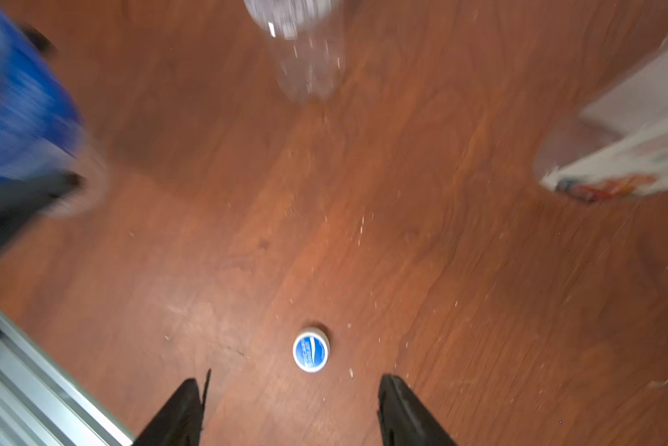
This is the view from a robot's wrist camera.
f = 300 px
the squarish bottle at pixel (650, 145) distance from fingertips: 8.4 in
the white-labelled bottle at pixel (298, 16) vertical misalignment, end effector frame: 4.3 in up
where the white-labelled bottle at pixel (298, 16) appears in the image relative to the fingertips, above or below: above
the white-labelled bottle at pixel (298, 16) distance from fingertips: 7.4 in
